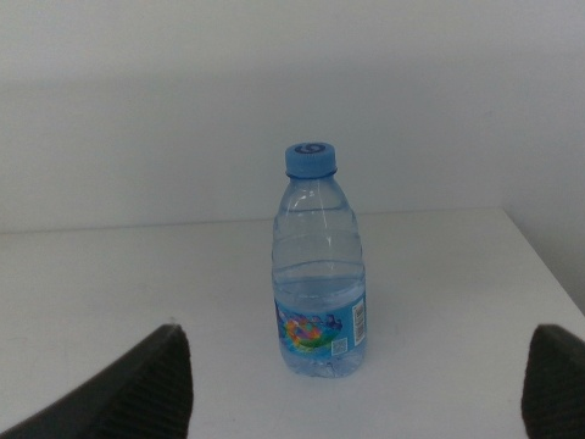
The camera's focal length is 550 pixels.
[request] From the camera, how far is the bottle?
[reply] I'd say 36.5 cm.
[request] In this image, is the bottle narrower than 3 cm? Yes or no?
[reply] No
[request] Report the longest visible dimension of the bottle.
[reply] Approximately 16.5 cm.
